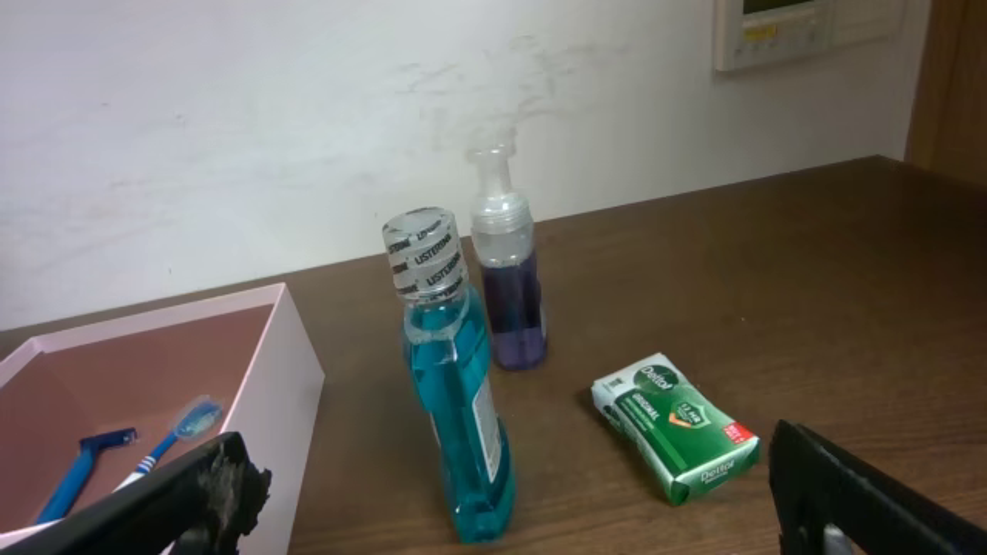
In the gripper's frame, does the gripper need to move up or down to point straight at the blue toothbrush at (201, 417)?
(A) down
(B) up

A

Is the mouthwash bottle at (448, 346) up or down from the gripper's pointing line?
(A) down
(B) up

A

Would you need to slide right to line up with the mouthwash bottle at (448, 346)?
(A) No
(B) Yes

A

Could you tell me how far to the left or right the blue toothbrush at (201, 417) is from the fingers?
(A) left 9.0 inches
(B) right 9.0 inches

A

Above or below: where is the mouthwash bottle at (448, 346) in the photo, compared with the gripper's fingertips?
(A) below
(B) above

B

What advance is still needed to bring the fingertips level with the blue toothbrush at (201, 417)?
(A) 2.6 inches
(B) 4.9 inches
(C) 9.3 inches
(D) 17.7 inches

C

